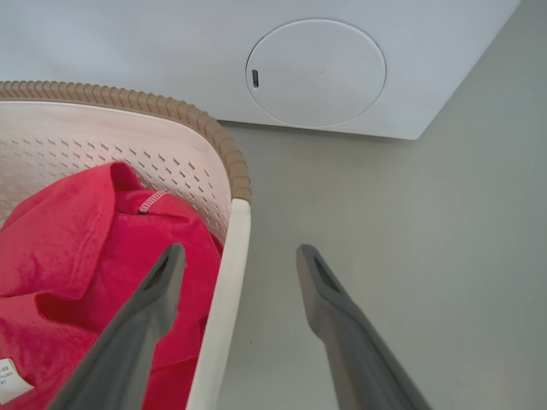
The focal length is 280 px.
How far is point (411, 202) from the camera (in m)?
0.283
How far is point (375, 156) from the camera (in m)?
0.303
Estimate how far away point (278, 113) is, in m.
0.287
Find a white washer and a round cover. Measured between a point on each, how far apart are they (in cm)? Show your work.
White washer: at (156, 46), depth ≈ 22.9 cm
Round cover: at (315, 74), depth ≈ 22.9 cm
Offset across the image ≈ 13.3 cm
Depth offset = 22.9 − 22.9 = 0.0 cm
Total distance = √(offset across the image² + depth offset²) = √(13.3² + 0.0²) = 13.3 cm
